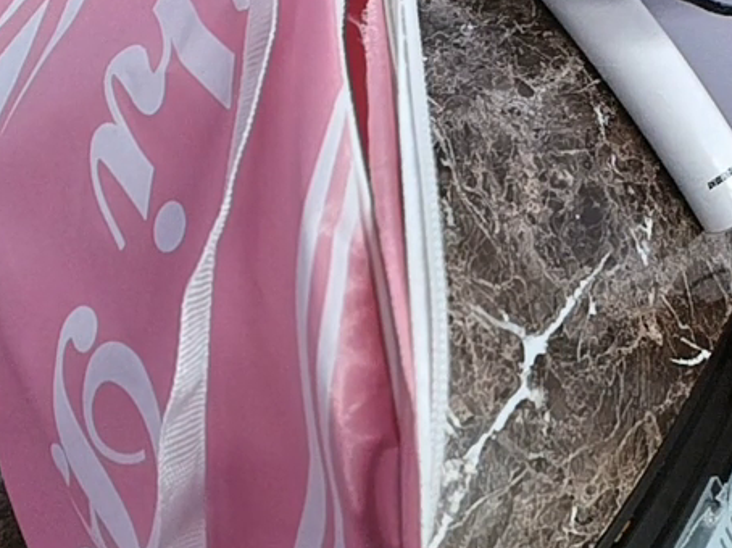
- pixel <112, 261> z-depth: 0.185 m
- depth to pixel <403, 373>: 0.090 m
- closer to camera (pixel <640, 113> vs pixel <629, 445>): pixel <629, 445>
